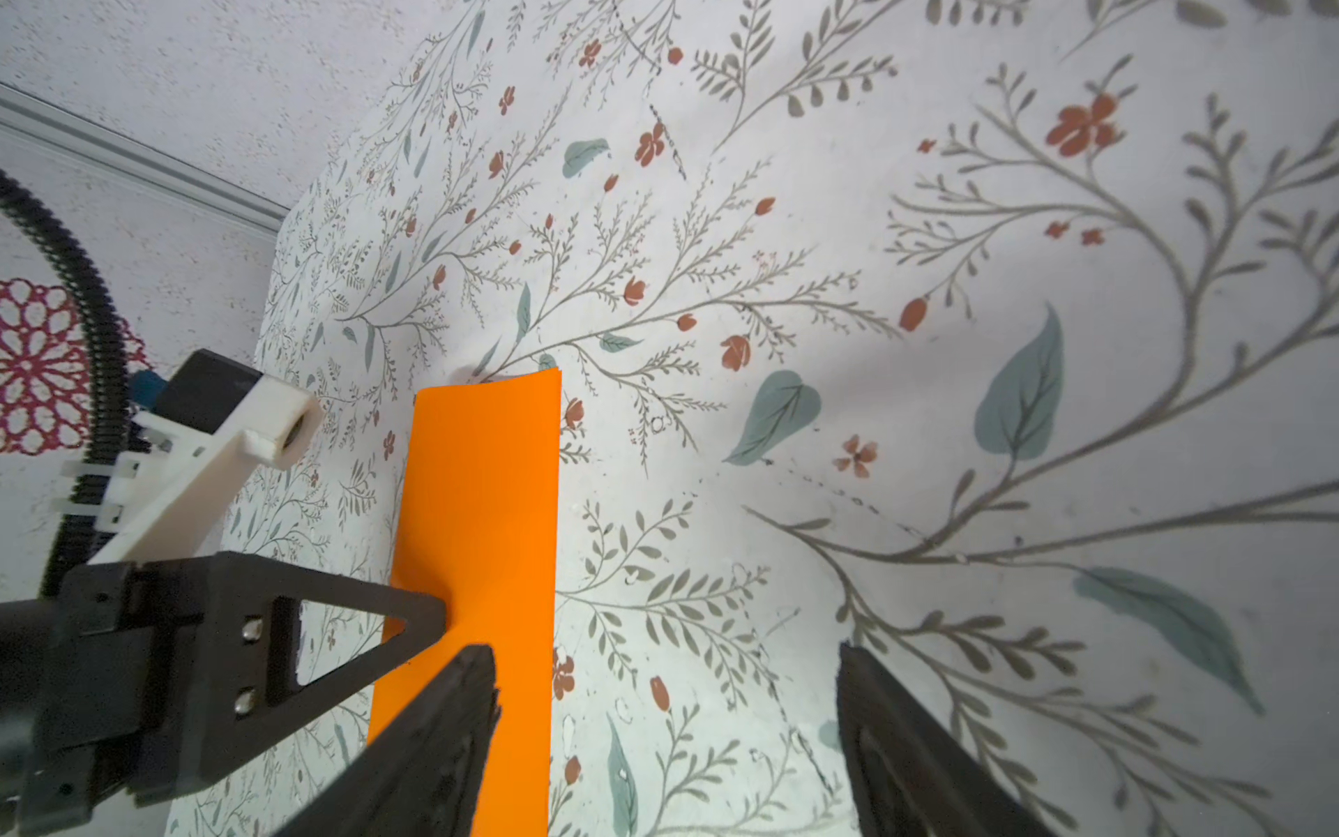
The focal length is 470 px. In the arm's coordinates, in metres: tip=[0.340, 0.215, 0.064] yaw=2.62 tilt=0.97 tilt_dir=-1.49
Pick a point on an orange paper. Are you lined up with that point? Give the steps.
Orange paper: pixel (476, 542)
Where the gripper would land if it went straight down: (772, 639)
Offset right in the image ≈ -0.145 m
Offset up in the image ≈ 0.026 m
Image right, in the arm's axes = (cos(yaw), sin(yaw)) = (cos(2.62), sin(2.62)) = (-0.867, 0.498)
Image up, in the arm's axes = (-sin(yaw), cos(yaw)) = (-0.498, -0.867)
Move = offset right × image right + offset up × image up = -0.145 × (-0.867, 0.498) + 0.026 × (-0.498, -0.867) = (0.113, -0.095) m
New position = tip + move = (0.340, 0.215) + (0.113, -0.095) = (0.453, 0.120) m
Length of the move = √(0.113² + (-0.095)²) = 0.148 m
Lined up (within 0.02 m)? 0.148 ≥ 0.02, so no
